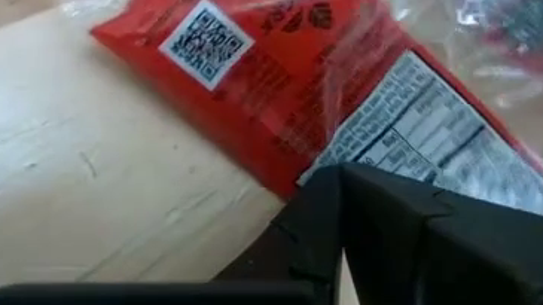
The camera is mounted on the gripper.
> How wide is the barcode at pixel (207, 43), so I know how far to open the claw, in centimetres?
1.4 centimeters
> Estimate the true distance between the white label at pixel (415, 133) and the barcode at pixel (207, 43). Answer in centimetres.
5.4 centimeters
